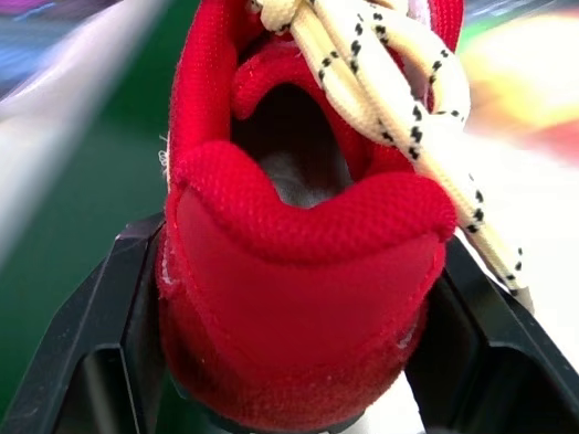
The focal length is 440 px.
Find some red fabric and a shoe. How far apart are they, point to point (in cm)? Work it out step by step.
Red fabric: pixel (288, 303), depth ≈ 5.8 cm
Shoe: pixel (306, 233), depth ≈ 5.5 cm
Offset across the image ≈ 1.0 cm
Depth offset = 5.8 − 5.5 = 0.3 cm
Distance = √(offset across the image² + depth offset²) = √(1.0² + 0.3²) = 1.0 cm
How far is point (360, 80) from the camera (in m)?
0.061
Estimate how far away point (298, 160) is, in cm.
9.2
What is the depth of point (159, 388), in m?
0.076
